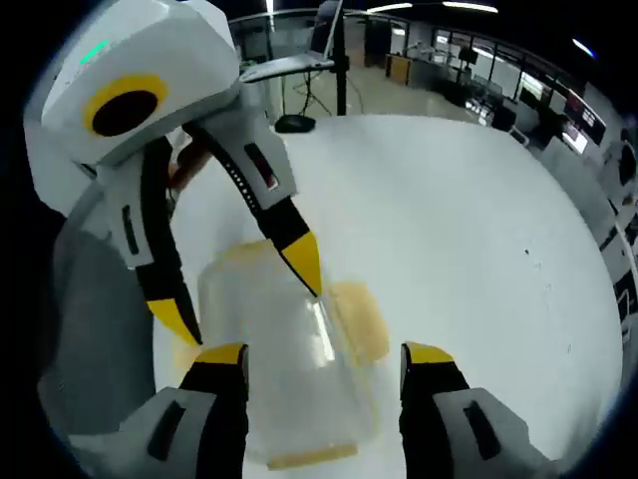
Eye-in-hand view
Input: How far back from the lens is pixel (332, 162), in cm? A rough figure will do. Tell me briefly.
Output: Looking through the camera, pixel (332, 162) is about 36 centimeters away.
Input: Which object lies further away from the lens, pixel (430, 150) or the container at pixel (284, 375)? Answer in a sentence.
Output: Measured from the camera, the farther of pixel (430, 150) and the container at pixel (284, 375) is pixel (430, 150).
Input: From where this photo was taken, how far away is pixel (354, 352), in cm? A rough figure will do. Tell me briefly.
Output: From the lens, pixel (354, 352) is about 19 centimeters away.
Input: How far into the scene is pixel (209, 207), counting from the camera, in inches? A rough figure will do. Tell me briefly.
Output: The camera sees pixel (209, 207) at a depth of 12 inches.
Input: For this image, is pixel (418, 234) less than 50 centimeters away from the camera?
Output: yes
